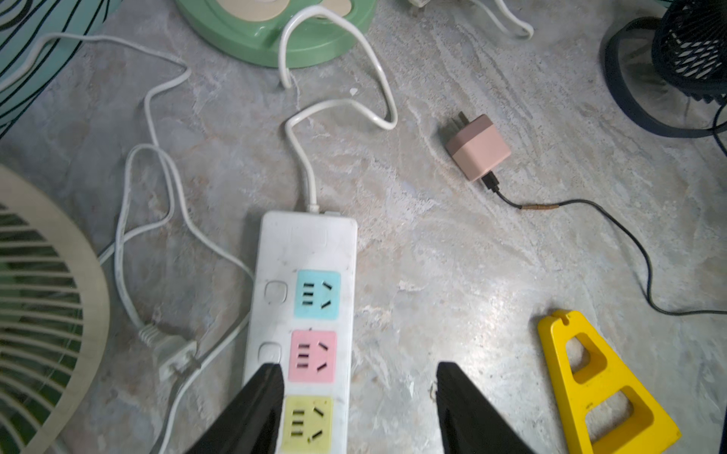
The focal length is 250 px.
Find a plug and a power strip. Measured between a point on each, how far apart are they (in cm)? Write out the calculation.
Plug: pixel (478, 148), depth: about 23.8 cm
Power strip: pixel (301, 311), depth: about 19.3 cm
Gap across the image: about 20.2 cm
Depth gap = 23.8 - 19.3 = 4.5 cm
Total distance = sqrt(gap across the image^2 + depth gap^2) = sqrt(20.2^2 + 4.5^2) = 20.7 cm
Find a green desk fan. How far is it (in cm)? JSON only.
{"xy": [241, 25], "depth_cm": 23.4}
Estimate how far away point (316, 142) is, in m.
0.25
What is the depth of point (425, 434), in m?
0.21
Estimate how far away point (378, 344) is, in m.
0.22
